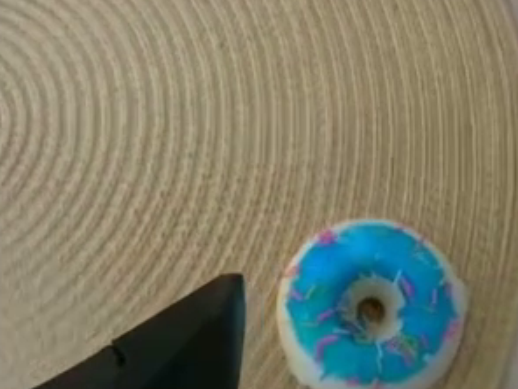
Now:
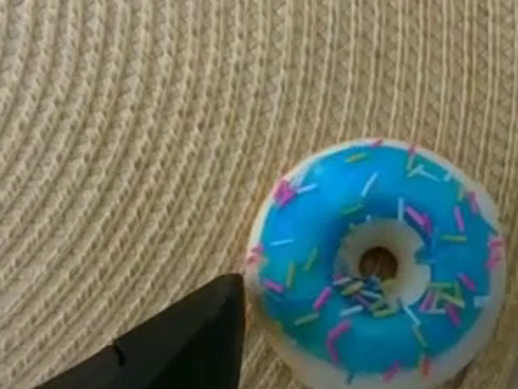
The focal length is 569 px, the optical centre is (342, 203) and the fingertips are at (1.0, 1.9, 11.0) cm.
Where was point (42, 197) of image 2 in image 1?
[151, 263]
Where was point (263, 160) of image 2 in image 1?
[310, 235]
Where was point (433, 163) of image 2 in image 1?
[419, 244]
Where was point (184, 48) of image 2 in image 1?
[253, 155]
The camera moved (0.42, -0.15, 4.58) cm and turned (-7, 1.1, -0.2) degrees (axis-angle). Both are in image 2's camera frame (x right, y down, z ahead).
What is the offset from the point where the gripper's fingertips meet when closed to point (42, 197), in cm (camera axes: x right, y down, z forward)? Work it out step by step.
Match in image 1: (151, 263)
Lens distortion: small
With the camera's turn undone = (151, 263) rotated by (7, -1.1, 0.2) degrees = (140, 193)
Disparity in x = 140 − 42 = 98 px
Pixels from centre = 140 − 342 = -202 px
Depth = (focal length × move right − pixels from centre × move ahead) ÷ disparity = (569 × 0.42 − (-202) × 4.58) ÷ 98 = (238.98 − (-925.16)) ÷ 98 = 1164.14 ÷ 98 = 11.9 cm
Right of the camera = (x − centre x) × depth ÷ focal length = (42 − 342) × 11.9 ÷ 569 = -6.3 cm
Down from the camera = (y − centre y) × depth ÷ focal length = (197 − 203) × 11.9 ÷ 569 = -0.1 cm
From the fingertips = (right, down, depth) − fingertips = (-6.3, -0.1, 11.9) − (1.0, 1.9, 11.0) = (-7.3, -2.0, 0.9) cm
If I closed now, would that point be between the fingertips? no
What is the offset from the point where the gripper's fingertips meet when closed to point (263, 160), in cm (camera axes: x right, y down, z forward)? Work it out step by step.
Match in image 1: (310, 235)
Lens distortion: small
With the camera's turn undone = (310, 235) rotated by (7, -1.1, 0.2) degrees = (299, 165)
Disparity in x = 299 − 263 = 36 px
Pixels from centre = 299 − 342 = -43 px
Depth = (focal length × move right − pixels from centre × move ahead) ÷ disparity = (569 × 0.42 − (-43) × 4.58) ÷ 36 = (238.98 − (-196.94)) ÷ 36 = 435.92 ÷ 36 = 12.1 cm
Right of the camera = (x − centre x) × depth ÷ focal length = (263 − 342) × 12.1 ÷ 569 = -1.7 cm
Down from the camera = (y − centre y) × depth ÷ focal length = (160 − 203) × 12.1 ÷ 569 = -0.9 cm
From the fingertips = (right, down, depth) − fingertips = (-1.7, -0.9, 12.1) − (1.0, 1.9, 11.0) = (-2.7, -2.8, 1.1) cm
If I closed now, would that point be between the fingertips? no
